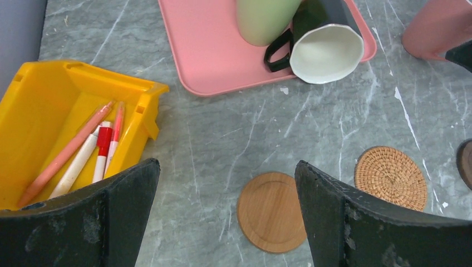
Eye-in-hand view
In this wrist-cam shot, is the yellow bin at <50, 111> on the left or the right side of the fingers? -> Left
The yellow bin at <50, 111>: how far in front of the fingers, along the direction the hand points? -> 9.9 centimetres
Is the target, the black cup at <323, 45>, left or right of where the fingers are? -> Right
how far ahead along the gripper direction is the black cup at <323, 45> -> 21.0 centimetres
